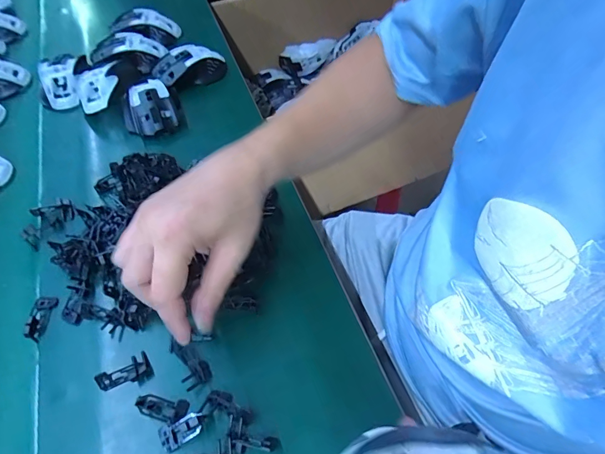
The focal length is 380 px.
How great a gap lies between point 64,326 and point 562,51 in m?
0.447

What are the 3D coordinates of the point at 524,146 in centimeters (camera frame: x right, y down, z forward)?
(14.0, -5.1, 24.9)

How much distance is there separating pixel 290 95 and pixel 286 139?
1.810 ft

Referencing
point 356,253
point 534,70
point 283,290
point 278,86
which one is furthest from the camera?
point 278,86

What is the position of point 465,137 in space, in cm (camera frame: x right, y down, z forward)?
(13.1, -7.2, 31.2)

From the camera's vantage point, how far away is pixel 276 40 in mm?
942

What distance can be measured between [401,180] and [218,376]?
443 mm

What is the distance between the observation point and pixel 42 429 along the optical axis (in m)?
0.310

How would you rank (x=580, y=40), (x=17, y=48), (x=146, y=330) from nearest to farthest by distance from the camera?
(x=580, y=40) < (x=146, y=330) < (x=17, y=48)

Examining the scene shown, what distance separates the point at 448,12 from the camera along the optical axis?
27.8 centimetres

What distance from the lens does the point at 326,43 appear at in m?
0.877

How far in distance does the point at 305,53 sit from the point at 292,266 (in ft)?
2.040

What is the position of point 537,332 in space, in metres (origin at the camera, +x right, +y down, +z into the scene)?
(0.158, 0.071, 0.266)

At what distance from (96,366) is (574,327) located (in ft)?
1.250

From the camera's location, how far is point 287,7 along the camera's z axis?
34.19 inches

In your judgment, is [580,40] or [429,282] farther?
[429,282]

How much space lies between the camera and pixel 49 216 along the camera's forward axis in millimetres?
426

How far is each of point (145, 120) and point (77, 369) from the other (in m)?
0.317

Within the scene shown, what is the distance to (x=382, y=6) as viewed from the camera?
88.6cm

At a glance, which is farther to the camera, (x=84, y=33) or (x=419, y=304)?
(x=84, y=33)

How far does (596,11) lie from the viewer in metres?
0.205

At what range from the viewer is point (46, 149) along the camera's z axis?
499 millimetres

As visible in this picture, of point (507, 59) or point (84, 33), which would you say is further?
point (84, 33)
